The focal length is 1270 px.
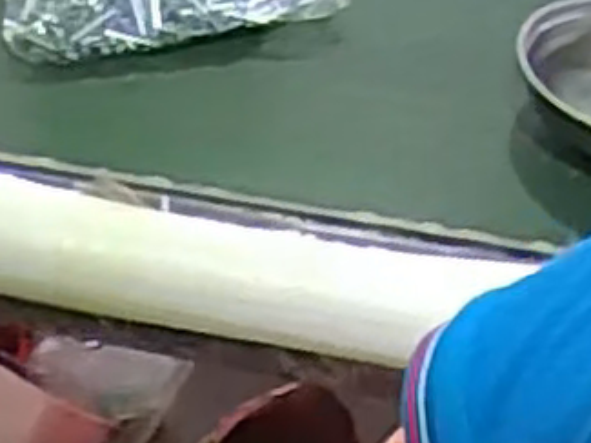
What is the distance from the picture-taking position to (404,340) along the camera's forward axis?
30.83 inches

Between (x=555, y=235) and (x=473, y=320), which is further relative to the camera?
(x=555, y=235)

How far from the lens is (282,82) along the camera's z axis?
0.939 metres

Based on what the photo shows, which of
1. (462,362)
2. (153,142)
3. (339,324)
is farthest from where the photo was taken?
(153,142)

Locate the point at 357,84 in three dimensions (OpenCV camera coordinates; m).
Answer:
(0.045, -0.101, 0.944)

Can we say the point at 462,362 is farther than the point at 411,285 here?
No

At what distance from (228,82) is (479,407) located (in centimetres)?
58.0

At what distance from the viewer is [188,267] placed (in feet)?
2.524

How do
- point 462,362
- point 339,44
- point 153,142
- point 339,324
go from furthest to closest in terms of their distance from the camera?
point 339,44, point 153,142, point 339,324, point 462,362

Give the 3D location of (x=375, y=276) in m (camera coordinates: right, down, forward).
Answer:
(0.047, 0.033, 0.780)

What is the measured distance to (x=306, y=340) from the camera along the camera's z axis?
782 mm

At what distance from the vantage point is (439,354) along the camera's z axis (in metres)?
0.424

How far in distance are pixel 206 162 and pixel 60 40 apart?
0.522ft

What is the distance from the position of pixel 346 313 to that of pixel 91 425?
91.7cm

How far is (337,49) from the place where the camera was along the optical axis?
973 millimetres

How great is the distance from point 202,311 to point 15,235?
128 mm

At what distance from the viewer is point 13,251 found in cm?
78.4

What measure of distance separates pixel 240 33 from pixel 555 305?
0.626 m

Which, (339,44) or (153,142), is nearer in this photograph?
(153,142)

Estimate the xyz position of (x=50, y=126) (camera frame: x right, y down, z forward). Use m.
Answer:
(-0.178, -0.069, 0.911)

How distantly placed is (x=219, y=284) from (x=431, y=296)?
12.7 centimetres

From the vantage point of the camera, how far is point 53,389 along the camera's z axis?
5.447 ft

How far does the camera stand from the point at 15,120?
0.935m
